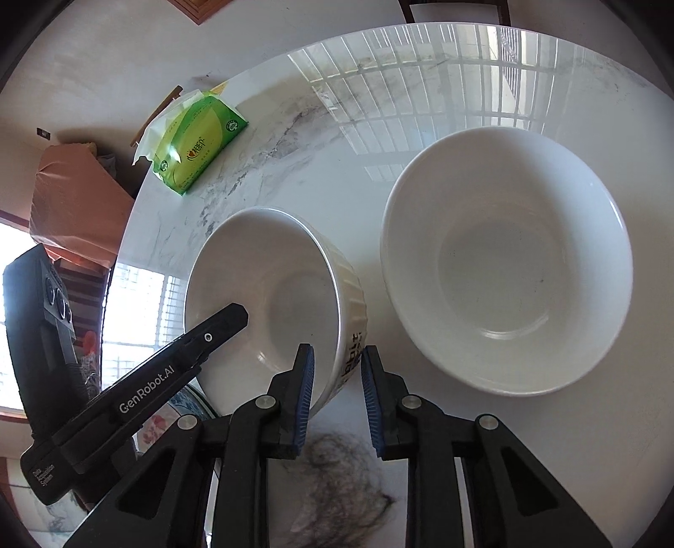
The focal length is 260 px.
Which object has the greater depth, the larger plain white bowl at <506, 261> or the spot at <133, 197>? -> Farther: the spot at <133, 197>
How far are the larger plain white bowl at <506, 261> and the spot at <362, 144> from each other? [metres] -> Close to 0.148 m.
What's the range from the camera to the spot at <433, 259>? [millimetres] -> 143 mm, roughly.
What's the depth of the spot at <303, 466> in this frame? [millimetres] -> Maybe 162 mm.
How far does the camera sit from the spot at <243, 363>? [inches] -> 6.8 in or so.
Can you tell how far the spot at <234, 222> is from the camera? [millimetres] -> About 148 mm.
